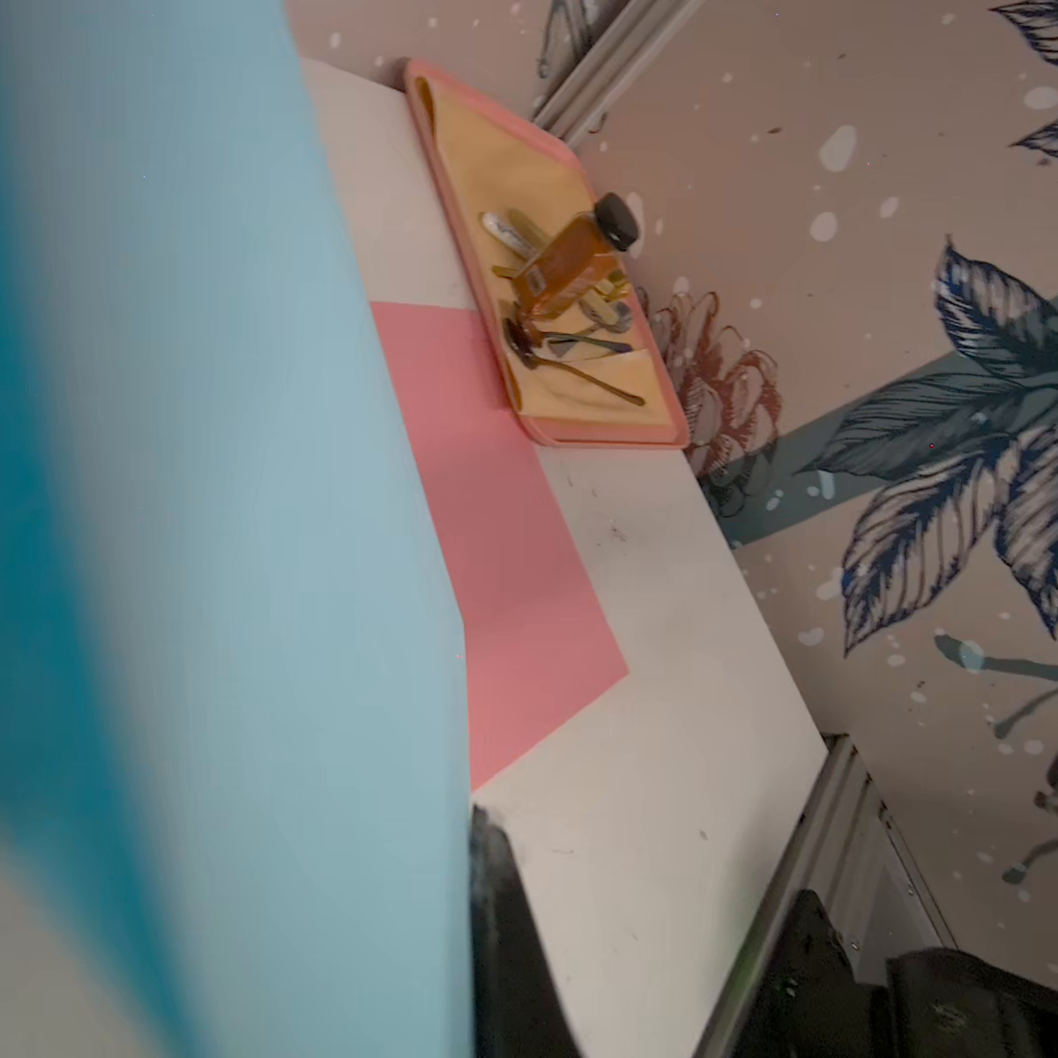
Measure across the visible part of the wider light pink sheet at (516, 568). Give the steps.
Real size: about 30.5 cm
Edges: (462, 309), (550, 731)
Size in pixels = sqrt((550 - 462)^2 + (731 - 309)^2) = 431 px
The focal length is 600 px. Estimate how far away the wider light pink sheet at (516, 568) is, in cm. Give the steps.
Depth = focal length * real size / size in pixels = 600 * 30.5 / 431 = 42.5 cm
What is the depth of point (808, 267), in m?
0.584
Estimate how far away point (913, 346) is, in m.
0.542
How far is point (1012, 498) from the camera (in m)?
0.519
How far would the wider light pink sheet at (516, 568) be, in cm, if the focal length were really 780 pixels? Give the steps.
Depth = focal length * real size / size in pixels = 780 * 30.5 / 431 = 55.2 cm
